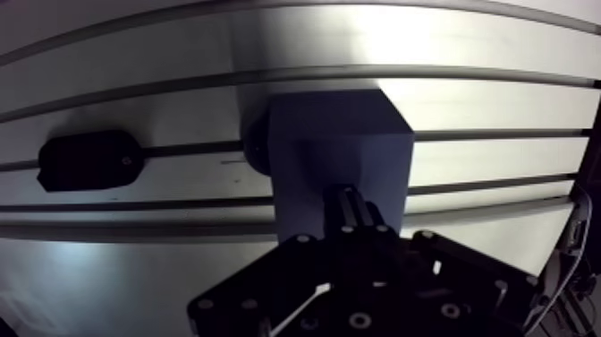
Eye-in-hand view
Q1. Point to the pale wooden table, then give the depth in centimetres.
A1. Not in frame

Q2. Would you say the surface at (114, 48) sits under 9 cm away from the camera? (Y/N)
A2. N

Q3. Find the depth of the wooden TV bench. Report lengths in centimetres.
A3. Wooden TV bench not found

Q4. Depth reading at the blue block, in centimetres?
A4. 16.7

